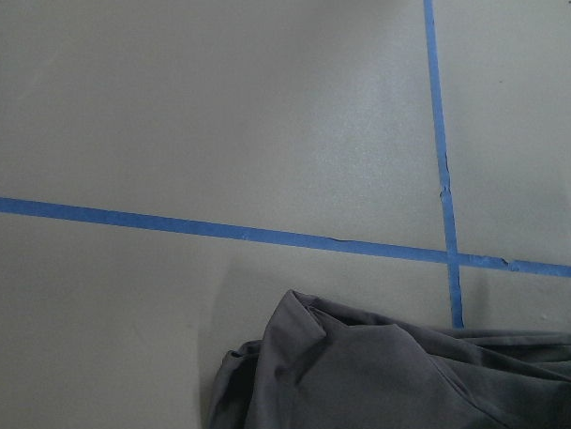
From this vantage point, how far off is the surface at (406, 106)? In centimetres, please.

I'd say 38.9 centimetres.

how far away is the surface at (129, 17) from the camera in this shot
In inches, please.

I'd estimate 13.9 inches.

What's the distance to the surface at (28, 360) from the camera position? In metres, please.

Estimated at 0.256 metres.

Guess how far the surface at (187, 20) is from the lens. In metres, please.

0.365 metres.

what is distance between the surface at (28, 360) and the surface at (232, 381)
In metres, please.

Just about 0.121 metres.

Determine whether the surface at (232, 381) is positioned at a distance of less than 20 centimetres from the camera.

No

